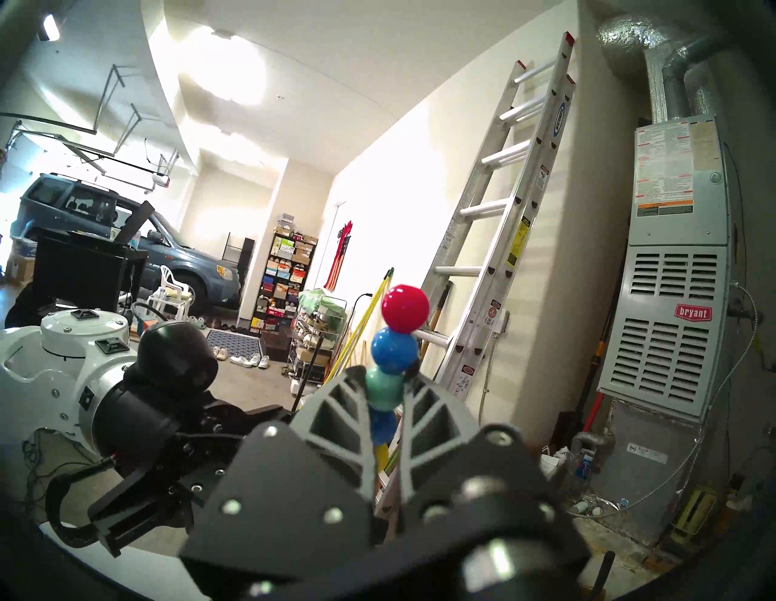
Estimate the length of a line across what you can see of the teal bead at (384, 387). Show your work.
Physical span ≈ 1.3 cm
Endpoints: (384, 372), (384, 411)
Apparent span = 411 − 372 = 39 px
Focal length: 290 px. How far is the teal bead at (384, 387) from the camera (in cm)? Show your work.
Distance from the camera = focal length × physical span ÷ apparent span = 290 × 1.3 ÷ 39 = 9.7 cm
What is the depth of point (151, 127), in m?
4.337
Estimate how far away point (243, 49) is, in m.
2.552
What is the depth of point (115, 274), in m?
1.277
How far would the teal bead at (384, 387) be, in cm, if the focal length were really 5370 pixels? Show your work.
Distance from the camera = focal length × physical span ÷ apparent span = 5370 × 1.3 ÷ 39 = 179.0 cm
